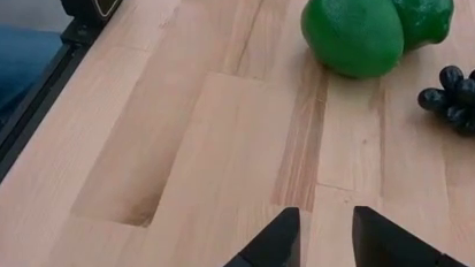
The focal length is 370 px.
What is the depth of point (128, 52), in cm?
28.3
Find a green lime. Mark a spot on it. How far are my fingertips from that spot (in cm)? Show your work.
Where the fingertips would meet: at (325, 221), depth ≈ 10.9 cm
Green lime: at (350, 22), depth ≈ 26.1 cm
Ahead = object depth - fingertip depth = 26.1 - 10.9 = 15.2 cm
Right of the fingertips ≈ 3.3 cm
Down from the fingertips ≈ -11.4 cm
Straight-line distance = √(ahead² + right² + down²) = √(15.2² + 3.3² + (-11.4)²) = 19.3 cm
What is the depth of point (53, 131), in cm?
23.8
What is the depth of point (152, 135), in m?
0.25
